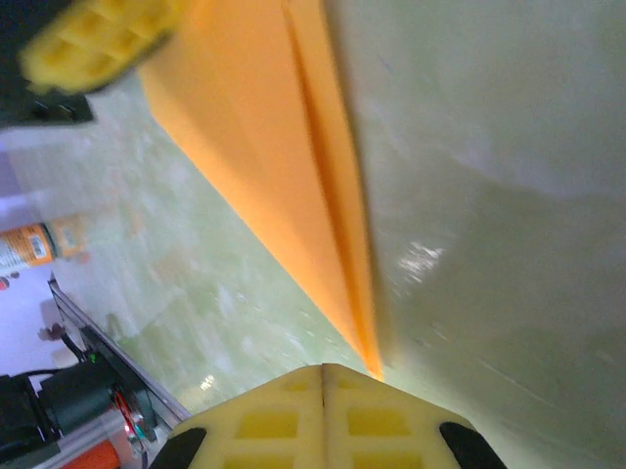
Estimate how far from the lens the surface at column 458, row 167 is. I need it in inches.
2.9in
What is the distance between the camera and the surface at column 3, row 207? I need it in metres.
0.586m
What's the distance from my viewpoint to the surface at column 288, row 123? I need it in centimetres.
10.3cm
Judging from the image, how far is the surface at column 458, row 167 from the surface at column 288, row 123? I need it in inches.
1.9in
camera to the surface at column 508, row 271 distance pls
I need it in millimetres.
74mm
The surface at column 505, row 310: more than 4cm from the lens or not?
yes
